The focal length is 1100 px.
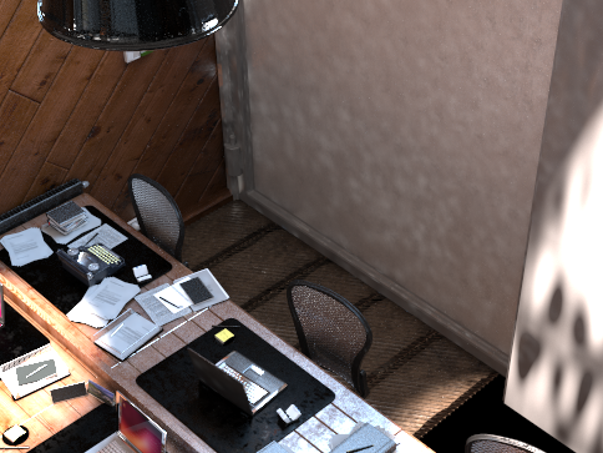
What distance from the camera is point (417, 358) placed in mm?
6927

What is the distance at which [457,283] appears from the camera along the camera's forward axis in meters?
6.81

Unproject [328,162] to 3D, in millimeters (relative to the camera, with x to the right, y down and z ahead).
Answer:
(178, -415, 7275)

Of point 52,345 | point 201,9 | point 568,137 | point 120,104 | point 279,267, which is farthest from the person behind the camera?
point 279,267

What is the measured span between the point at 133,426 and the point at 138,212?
6.05 feet

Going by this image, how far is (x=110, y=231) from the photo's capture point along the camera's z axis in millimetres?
6774

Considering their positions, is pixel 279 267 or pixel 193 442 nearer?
pixel 193 442

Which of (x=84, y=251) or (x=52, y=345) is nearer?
(x=52, y=345)

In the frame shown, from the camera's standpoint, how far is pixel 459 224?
6546 millimetres

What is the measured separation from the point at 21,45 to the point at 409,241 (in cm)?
259

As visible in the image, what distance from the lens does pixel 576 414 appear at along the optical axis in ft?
19.7

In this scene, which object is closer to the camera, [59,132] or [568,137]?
[568,137]

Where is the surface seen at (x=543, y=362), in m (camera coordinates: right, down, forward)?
(1.34, 0.75, 6.00)

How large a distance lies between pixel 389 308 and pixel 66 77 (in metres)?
2.50

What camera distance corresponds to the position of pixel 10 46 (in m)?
6.36

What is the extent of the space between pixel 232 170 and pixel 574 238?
320cm

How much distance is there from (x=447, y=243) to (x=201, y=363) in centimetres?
187

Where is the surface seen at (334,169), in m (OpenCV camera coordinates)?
(0.22, -0.37, 7.25)

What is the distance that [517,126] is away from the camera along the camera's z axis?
5822 millimetres

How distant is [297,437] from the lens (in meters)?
5.50

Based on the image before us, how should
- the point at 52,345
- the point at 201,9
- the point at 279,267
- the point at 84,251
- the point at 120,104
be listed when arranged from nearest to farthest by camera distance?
the point at 201,9, the point at 52,345, the point at 84,251, the point at 120,104, the point at 279,267

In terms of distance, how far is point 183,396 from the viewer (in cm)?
573

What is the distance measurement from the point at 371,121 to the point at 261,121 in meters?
1.16
